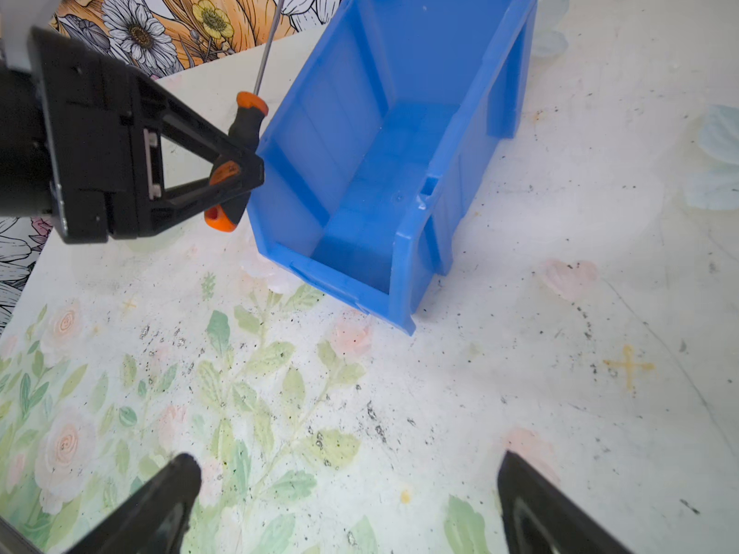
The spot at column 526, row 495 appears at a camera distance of 7.8 centimetres.
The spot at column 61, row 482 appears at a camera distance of 33.1 centimetres.
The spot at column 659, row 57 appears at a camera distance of 28.0 centimetres.
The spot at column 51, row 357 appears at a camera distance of 41.2 centimetres.
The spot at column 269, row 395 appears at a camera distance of 28.4 centimetres.
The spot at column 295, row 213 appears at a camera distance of 28.3 centimetres.
